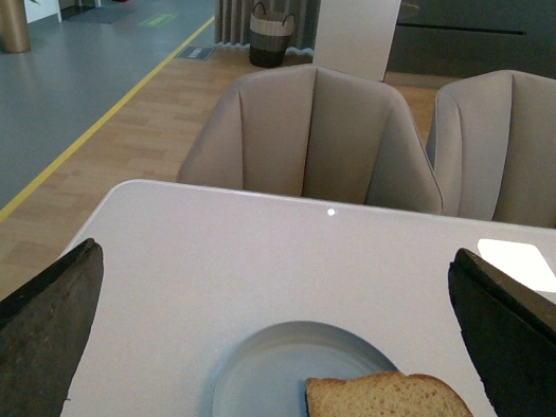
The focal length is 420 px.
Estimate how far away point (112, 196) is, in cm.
74.4
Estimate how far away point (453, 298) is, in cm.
10.0
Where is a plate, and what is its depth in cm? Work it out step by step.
Position in the image: (263, 377)
Edge pixels: (222, 369), (396, 369)
Size in the image = 396 - 222 = 174 px
Actual size: about 17.6 cm
Distance from the camera = focal length * actual size / size in the image = 420 * 17.6 / 174 = 42.5 cm
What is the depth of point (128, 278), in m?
0.575
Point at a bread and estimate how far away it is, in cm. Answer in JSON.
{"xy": [390, 393], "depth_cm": 38.9}
